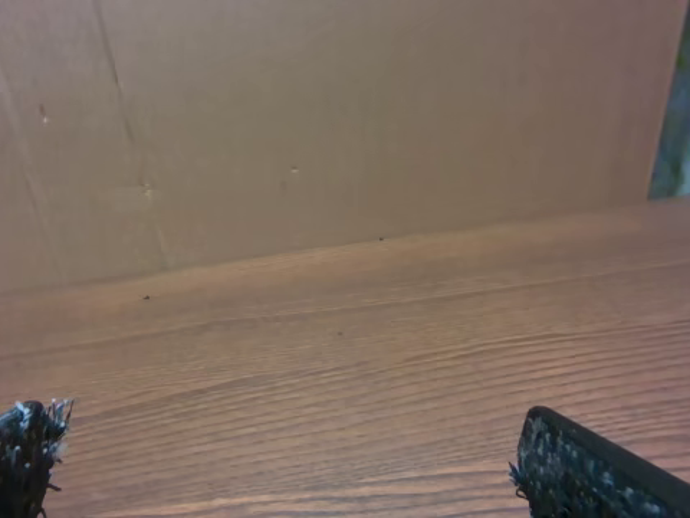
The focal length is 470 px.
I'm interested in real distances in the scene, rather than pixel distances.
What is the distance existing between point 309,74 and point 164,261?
1.017 feet

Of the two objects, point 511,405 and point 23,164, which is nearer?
point 511,405

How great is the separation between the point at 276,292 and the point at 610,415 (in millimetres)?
333

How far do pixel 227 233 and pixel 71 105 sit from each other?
24.5cm

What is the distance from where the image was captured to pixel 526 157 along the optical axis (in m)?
0.627

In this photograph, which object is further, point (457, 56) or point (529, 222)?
point (529, 222)

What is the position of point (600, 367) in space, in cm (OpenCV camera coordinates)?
(19.5, 8.4, 38.0)

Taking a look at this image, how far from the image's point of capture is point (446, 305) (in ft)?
1.571

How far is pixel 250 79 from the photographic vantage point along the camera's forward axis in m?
0.543

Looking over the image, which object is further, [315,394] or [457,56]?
[457,56]

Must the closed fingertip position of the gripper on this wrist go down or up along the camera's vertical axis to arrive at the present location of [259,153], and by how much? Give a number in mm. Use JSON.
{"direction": "up", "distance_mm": 167}

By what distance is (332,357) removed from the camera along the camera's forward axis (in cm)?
41.9

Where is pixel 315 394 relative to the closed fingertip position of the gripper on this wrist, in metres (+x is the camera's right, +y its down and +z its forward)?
(-0.014, 0.076, 0.283)

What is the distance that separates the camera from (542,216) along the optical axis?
652 mm

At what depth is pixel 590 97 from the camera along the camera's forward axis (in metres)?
0.605

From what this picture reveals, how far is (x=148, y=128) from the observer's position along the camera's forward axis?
54.9 centimetres

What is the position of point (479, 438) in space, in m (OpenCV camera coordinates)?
(0.090, 0.121, 0.327)

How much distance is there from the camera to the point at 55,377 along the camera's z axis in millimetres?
422

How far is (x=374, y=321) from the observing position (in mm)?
466

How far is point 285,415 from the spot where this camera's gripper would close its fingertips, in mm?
280

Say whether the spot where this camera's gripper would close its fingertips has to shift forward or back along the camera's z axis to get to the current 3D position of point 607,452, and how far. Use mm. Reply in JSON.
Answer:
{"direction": "back", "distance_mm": 18}

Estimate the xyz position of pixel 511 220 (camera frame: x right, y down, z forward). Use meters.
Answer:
(0.221, -0.051, 0.653)

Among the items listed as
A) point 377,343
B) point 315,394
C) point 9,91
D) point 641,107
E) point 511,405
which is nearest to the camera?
point 511,405

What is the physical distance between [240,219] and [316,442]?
35.2 cm

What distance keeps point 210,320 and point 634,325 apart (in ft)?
1.303

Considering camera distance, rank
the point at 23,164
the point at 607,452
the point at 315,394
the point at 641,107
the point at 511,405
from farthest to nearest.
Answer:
the point at 641,107
the point at 23,164
the point at 315,394
the point at 511,405
the point at 607,452

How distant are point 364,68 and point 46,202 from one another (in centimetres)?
43.6
